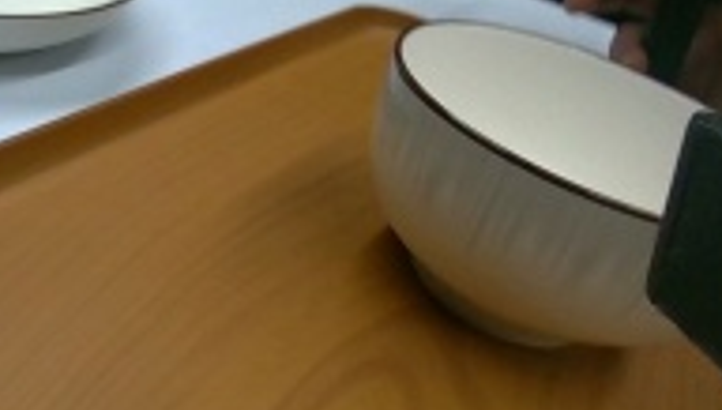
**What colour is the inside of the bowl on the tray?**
The inside of the bowl is creamy white.

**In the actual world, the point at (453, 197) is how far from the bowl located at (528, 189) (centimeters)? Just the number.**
2.0

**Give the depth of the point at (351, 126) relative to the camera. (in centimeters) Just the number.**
34.1

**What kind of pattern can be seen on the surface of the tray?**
The tray has a wood-grain pattern of curving lines.

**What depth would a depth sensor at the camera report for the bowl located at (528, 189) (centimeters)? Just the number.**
19.9

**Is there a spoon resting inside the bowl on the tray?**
No, there is no spoon visible in the bowl.

